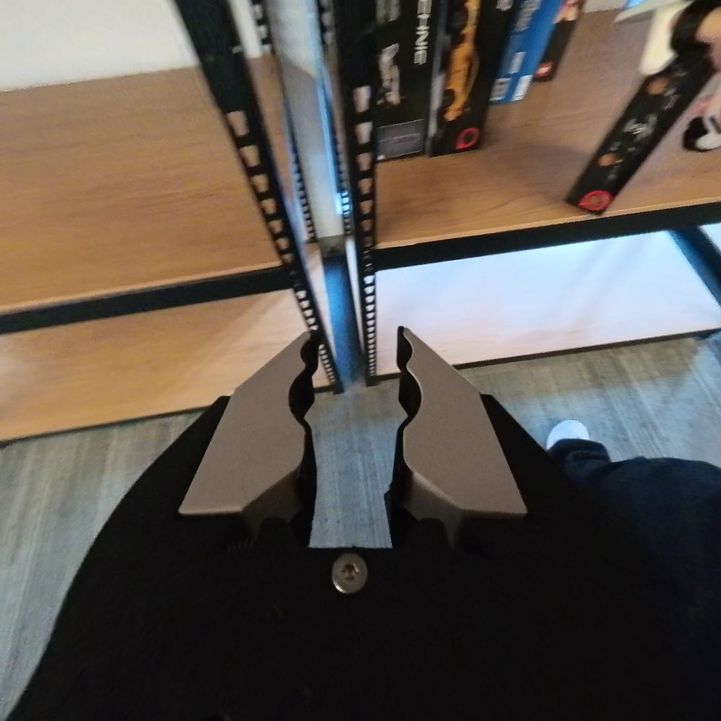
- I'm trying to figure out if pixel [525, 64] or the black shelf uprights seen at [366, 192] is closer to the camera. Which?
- I'd say the black shelf uprights seen at [366, 192].
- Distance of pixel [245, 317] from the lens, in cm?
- Somewhere near 109.6 cm.
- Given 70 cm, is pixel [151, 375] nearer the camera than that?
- no
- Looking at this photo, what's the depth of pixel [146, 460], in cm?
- 100.9 cm from the camera.
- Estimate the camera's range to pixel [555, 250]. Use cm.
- 116.6 cm.
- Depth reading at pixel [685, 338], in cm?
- About 109.2 cm from the camera.
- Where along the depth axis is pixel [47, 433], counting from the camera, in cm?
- The camera is 99.5 cm from pixel [47, 433].
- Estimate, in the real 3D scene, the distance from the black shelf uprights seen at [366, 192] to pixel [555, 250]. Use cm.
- They're about 109.3 cm apart.
